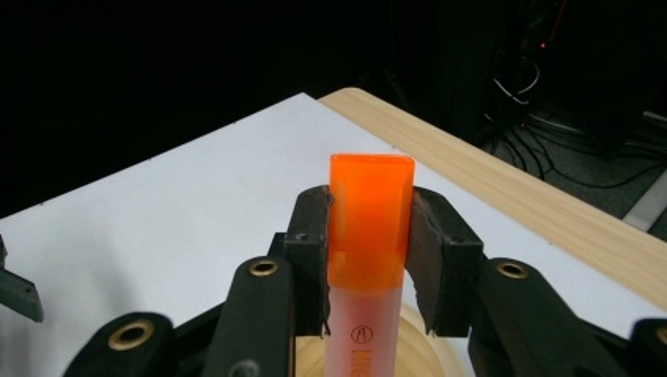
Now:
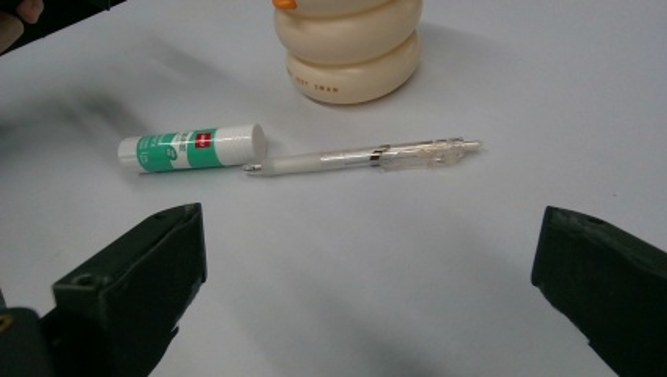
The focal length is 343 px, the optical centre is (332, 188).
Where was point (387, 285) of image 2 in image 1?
out of view
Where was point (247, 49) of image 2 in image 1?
hidden
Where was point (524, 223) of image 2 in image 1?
out of view
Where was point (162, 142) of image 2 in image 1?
out of view
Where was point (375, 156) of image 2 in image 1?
out of view
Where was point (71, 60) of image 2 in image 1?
[55, 255]
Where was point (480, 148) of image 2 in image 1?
out of view
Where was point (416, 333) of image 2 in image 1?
out of view
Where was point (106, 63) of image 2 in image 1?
[86, 279]
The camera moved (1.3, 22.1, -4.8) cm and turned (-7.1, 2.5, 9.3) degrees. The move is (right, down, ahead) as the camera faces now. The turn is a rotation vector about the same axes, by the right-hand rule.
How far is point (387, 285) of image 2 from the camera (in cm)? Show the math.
In image 1: out of view, so can't triangulate
Depth by eye: about 16.1 cm
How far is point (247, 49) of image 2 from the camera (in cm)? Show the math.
In image 1: hidden, so can't triangulate
Depth by eye: about 33.1 cm
